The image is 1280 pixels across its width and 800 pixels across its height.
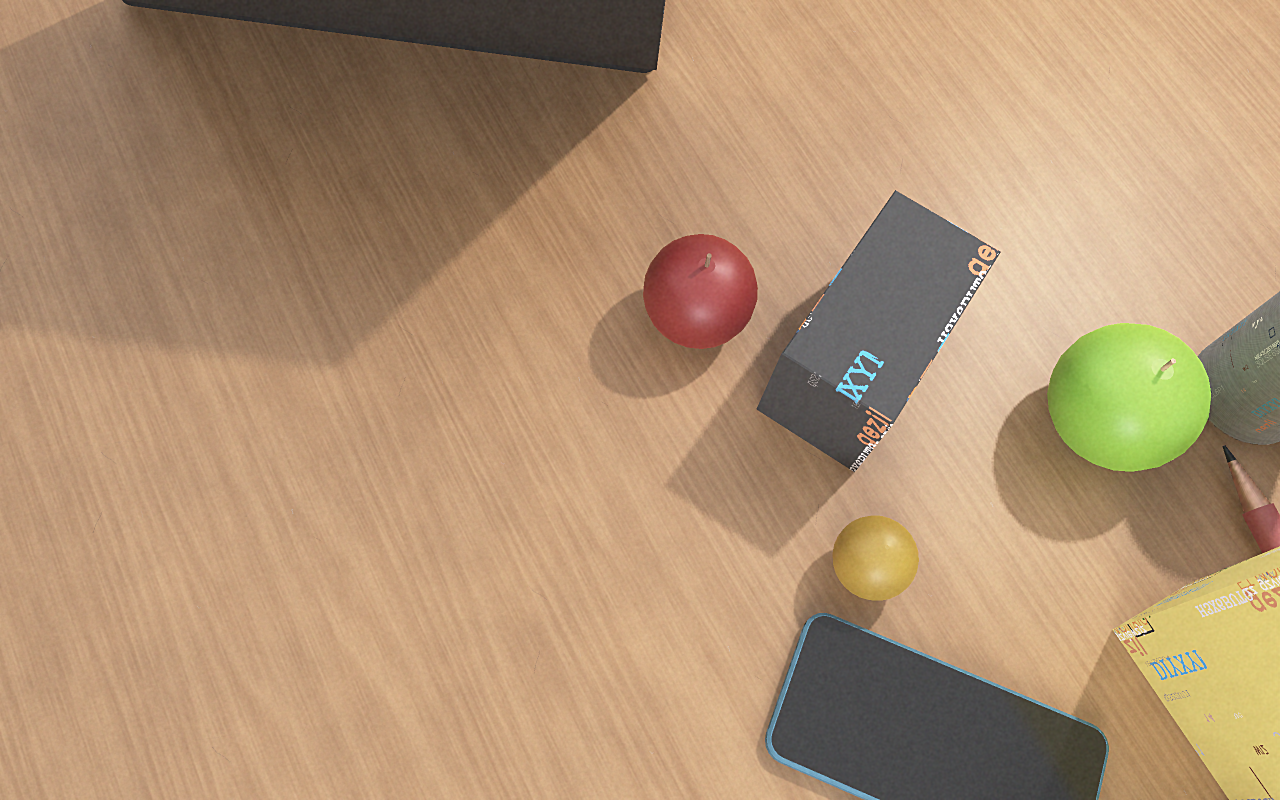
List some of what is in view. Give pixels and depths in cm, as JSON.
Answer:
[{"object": "phone", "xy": [922, 726], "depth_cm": 51.9}]

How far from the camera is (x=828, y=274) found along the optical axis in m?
0.62

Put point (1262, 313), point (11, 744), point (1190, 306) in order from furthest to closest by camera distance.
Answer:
point (1190, 306)
point (1262, 313)
point (11, 744)

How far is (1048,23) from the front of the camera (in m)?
0.71

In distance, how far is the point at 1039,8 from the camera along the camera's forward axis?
0.71m

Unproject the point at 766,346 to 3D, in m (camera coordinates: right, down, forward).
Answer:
(0.072, -0.030, 0.602)

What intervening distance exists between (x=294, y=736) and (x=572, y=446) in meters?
0.20

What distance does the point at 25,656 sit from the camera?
0.51 meters

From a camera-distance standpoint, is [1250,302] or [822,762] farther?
[1250,302]

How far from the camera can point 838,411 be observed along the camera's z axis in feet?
1.74

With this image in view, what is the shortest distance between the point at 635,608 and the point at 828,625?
98mm

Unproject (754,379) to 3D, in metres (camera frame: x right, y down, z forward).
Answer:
(0.064, -0.012, 0.593)

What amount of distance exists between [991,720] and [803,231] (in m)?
0.29

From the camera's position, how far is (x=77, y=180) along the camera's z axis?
613 mm

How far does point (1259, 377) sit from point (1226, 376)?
0.076 feet

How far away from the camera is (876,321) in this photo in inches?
20.77

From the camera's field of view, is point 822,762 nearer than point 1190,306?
Yes

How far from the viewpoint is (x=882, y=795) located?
19.89 inches
